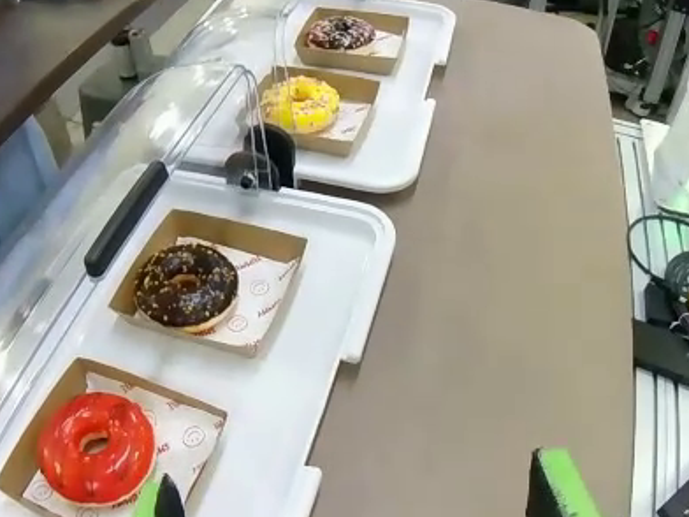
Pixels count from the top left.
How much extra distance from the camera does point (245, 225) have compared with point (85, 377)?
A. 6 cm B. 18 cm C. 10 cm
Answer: C
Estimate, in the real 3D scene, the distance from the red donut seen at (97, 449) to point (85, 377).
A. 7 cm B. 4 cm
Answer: A
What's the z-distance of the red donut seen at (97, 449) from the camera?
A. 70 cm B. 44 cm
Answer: B
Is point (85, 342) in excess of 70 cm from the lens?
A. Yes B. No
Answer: B
